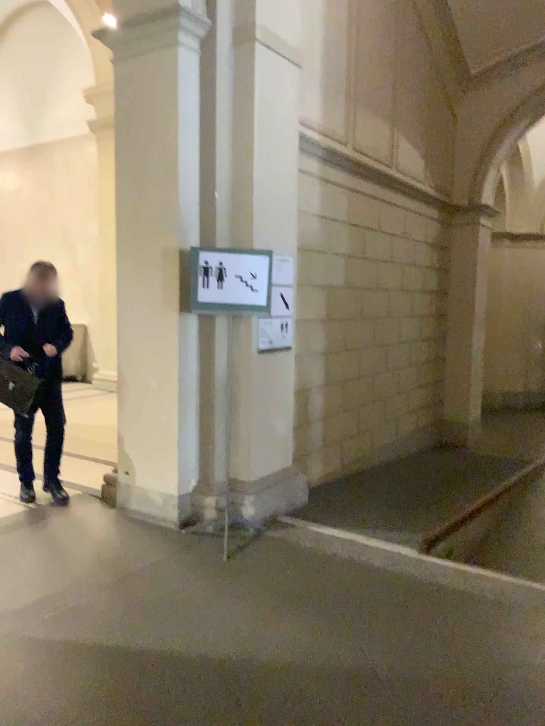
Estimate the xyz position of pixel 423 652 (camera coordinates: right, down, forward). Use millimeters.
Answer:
(644, 1258, 2604)

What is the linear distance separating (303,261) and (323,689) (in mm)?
3265

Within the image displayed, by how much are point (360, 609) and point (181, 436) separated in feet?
5.28

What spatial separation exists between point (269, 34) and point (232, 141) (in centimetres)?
81

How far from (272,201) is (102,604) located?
268 cm

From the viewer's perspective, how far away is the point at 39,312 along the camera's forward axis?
4227 millimetres

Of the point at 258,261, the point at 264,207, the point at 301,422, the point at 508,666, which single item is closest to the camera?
the point at 508,666

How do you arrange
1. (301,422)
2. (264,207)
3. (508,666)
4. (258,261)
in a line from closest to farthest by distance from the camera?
(508,666) < (258,261) < (264,207) < (301,422)

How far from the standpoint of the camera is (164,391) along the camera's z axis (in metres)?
3.93

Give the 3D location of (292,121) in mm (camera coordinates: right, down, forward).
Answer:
(129, -1655, 4180)

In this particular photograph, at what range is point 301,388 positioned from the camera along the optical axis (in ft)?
15.9

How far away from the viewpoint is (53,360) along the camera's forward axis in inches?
168

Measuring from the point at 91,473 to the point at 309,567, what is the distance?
2.29 metres

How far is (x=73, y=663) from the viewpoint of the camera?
2486mm

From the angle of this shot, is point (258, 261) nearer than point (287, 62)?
Yes

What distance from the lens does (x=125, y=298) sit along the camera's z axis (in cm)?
402

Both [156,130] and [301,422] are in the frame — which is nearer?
[156,130]

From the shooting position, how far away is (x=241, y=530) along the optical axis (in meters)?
3.88

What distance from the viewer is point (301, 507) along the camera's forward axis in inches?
173

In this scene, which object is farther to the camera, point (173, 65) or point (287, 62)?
point (287, 62)

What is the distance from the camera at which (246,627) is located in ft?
9.20

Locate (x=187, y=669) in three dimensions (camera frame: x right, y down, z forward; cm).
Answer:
(-35, 126, 247)

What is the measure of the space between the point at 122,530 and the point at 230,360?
4.27 ft
